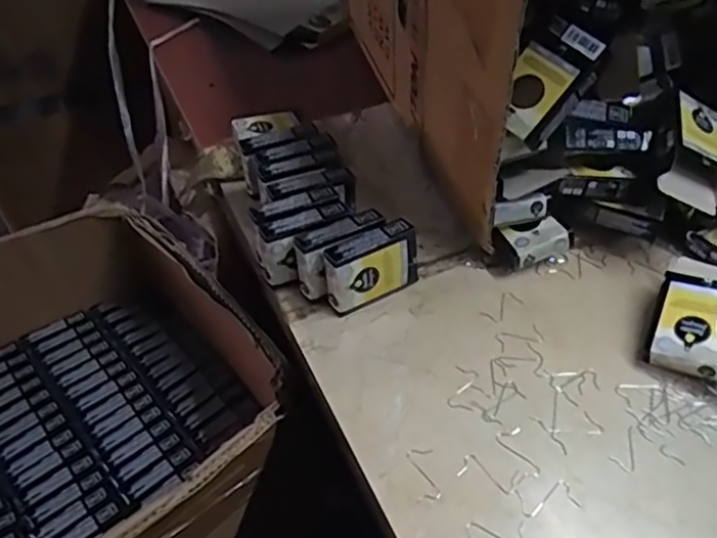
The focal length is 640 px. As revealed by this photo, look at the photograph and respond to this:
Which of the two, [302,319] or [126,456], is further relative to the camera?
[126,456]

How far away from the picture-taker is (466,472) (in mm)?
405

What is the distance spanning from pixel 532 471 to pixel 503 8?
0.289m

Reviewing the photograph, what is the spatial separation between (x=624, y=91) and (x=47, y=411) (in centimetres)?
62.3

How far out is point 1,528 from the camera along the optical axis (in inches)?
22.38

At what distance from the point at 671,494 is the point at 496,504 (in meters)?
0.108

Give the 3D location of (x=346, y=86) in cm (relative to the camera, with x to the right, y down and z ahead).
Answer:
(-1.7, -25.2, 88.1)

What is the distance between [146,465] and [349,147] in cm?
36.9

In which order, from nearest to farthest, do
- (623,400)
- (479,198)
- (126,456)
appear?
(623,400), (479,198), (126,456)

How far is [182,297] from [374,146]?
0.864ft

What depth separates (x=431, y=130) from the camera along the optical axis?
60.2 centimetres

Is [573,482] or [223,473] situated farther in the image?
[223,473]

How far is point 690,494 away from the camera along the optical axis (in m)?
0.390

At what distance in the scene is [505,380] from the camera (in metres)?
0.456

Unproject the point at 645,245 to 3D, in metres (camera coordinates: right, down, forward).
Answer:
(0.249, -0.020, 0.549)

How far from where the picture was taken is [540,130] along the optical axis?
1.535 feet

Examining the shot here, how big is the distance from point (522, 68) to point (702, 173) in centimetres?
16.7

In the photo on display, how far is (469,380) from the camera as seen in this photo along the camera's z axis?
456mm

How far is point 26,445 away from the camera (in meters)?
0.627

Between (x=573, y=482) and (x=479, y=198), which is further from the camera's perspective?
(x=479, y=198)

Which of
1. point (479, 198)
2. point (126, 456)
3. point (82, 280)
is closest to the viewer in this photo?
point (479, 198)

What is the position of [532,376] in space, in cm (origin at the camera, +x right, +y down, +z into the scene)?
(12.5, 7.8, 45.8)

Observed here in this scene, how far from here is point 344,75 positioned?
0.877 meters
